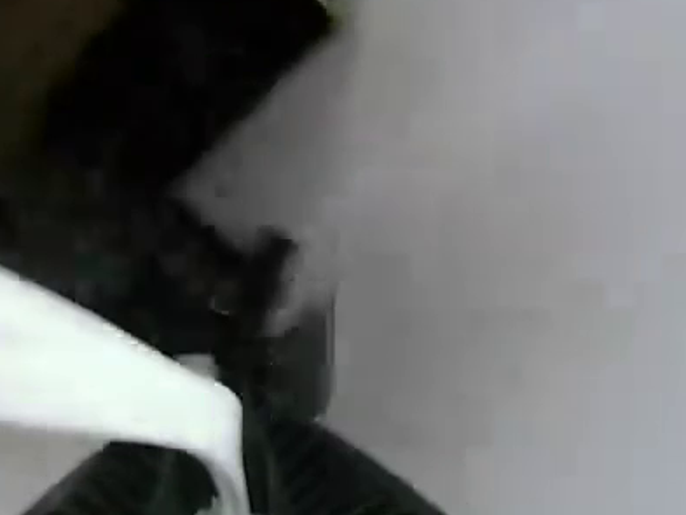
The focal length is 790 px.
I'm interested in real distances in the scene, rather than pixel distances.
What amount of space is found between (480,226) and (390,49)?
0.392 m

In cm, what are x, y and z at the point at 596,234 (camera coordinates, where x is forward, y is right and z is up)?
(80.1, 24.8, 2.2)

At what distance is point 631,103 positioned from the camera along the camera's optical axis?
0.840 meters

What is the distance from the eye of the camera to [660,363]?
70.4 cm

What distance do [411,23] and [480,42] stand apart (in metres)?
0.155

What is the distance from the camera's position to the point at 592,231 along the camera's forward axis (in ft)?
2.644

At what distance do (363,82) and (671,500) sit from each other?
28.81 inches

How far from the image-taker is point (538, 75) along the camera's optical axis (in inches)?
37.53

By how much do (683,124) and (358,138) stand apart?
0.464m

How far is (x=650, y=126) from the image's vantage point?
2.667ft

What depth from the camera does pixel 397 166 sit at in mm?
1052

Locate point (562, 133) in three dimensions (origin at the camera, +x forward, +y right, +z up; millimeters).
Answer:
(888, 239, 135)

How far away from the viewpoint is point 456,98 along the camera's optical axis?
1038 millimetres

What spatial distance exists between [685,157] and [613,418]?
255mm

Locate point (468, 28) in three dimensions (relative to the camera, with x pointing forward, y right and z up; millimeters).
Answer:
(1082, 167, 306)

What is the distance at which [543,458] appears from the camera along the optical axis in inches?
28.91

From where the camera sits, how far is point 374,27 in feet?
4.024

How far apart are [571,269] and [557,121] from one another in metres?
0.192
